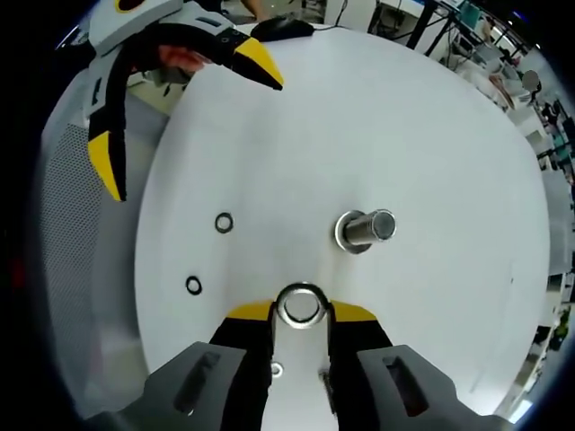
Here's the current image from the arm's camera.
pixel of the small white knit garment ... small white knit garment not found
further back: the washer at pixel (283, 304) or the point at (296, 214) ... point at (296, 214)
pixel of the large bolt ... (364, 227)
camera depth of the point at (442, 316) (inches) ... 6
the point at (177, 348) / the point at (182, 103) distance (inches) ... 12
